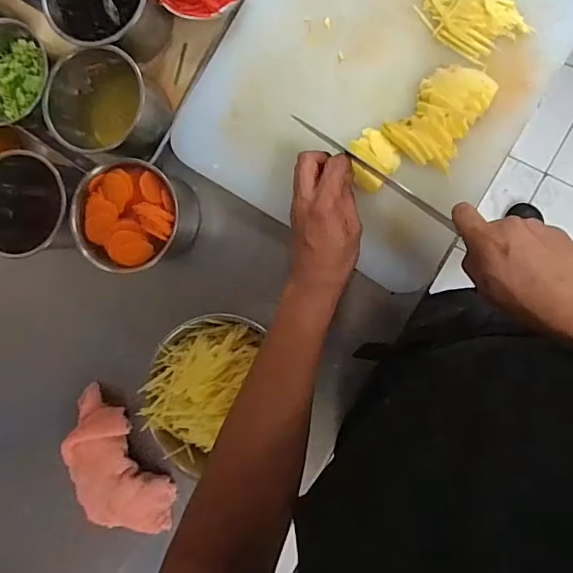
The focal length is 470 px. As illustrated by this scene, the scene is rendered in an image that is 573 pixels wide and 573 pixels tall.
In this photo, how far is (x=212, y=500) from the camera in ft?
1.370

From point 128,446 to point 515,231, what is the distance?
488 millimetres

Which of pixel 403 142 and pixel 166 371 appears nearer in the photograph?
pixel 403 142

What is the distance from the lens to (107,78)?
54.5 centimetres

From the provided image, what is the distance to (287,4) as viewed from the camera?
0.500m

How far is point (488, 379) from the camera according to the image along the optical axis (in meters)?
0.441

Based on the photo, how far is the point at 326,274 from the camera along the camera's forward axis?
460mm

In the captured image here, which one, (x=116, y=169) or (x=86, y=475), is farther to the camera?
(x=86, y=475)

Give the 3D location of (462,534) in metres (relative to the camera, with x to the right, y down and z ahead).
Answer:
(0.152, 0.205, 0.437)

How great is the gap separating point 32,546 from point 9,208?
26.53 inches

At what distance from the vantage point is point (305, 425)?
1.510ft

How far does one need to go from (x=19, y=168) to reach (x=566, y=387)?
0.638 metres

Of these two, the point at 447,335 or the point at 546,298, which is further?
the point at 447,335

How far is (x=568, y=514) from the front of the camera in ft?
1.286

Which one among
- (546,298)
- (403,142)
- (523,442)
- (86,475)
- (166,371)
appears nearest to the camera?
(546,298)

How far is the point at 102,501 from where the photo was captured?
2.003 ft

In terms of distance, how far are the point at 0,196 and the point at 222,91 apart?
0.973ft

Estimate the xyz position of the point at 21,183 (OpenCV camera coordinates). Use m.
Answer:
(-0.333, -0.134, 0.599)

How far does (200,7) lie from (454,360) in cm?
45.6

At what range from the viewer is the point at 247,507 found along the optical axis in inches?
16.90

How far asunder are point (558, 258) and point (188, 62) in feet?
1.560

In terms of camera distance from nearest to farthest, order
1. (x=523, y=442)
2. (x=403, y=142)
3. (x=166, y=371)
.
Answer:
(x=523, y=442), (x=403, y=142), (x=166, y=371)

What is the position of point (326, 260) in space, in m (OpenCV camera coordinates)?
(0.040, -0.028, 0.455)
